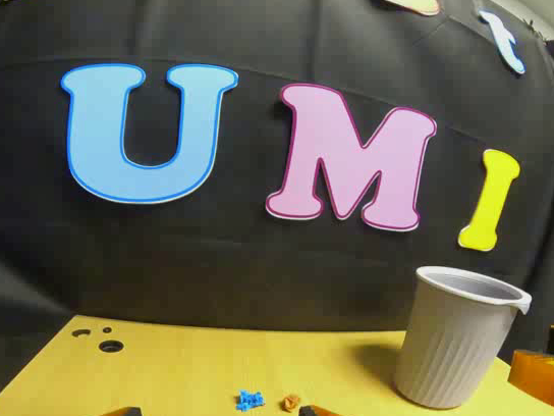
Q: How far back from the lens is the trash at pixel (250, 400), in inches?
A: 17.0 in.
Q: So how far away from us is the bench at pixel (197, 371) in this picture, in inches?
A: That's 19.7 in.
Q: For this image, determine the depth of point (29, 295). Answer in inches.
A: 22.3 in from the camera.
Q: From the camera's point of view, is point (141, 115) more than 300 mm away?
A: Yes
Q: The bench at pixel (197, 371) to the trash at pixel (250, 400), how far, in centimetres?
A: Approximately 12.7 cm.
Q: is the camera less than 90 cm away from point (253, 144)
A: Yes
